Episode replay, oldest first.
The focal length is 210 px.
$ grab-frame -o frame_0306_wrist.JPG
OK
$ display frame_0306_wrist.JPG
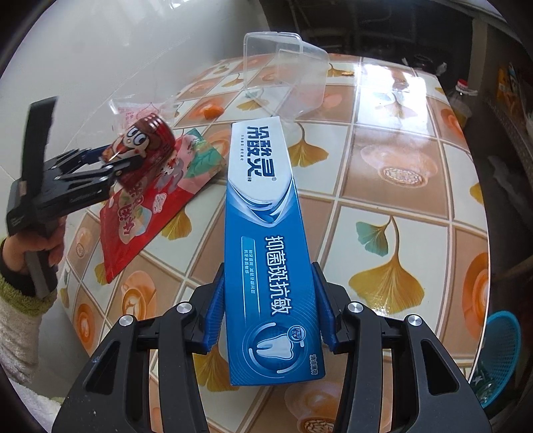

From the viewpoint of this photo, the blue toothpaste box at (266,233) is 111 mm away.
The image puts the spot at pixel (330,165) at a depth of 171 mm.
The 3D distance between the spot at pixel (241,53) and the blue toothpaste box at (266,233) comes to 897 mm.
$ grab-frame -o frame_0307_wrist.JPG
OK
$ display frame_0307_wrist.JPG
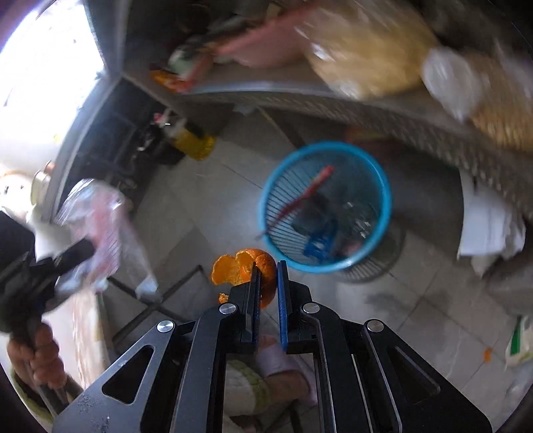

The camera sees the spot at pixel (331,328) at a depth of 62 mm.
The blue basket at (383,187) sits 291 mm from the camera.
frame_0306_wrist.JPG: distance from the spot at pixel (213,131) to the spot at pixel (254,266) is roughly 219 mm
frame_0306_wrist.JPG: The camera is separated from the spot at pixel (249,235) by 111 mm.
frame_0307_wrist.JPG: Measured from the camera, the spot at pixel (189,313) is 728 mm away.
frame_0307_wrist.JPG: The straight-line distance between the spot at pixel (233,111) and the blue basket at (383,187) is 973 mm.
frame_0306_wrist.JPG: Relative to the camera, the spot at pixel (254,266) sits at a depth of 102 mm.
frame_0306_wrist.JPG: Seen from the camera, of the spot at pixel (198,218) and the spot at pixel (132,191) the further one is the spot at pixel (132,191).
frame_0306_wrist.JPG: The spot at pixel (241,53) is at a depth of 649 mm.
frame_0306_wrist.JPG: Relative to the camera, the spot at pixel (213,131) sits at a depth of 253 mm.
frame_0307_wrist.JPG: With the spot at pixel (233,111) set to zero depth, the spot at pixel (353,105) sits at -791 mm.
